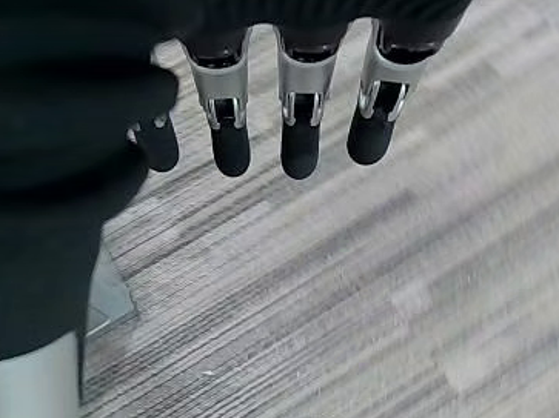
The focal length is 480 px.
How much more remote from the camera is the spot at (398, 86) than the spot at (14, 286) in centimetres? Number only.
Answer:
9.1
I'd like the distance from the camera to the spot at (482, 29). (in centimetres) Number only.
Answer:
75.6
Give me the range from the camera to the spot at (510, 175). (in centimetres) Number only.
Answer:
64.1
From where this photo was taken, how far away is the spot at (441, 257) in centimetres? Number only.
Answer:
59.3
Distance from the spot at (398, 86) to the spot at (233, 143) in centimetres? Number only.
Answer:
6.7
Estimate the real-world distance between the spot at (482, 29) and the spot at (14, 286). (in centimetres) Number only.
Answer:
81.2
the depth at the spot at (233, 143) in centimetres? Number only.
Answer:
19.0
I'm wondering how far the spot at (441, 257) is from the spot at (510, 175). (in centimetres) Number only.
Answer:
14.7
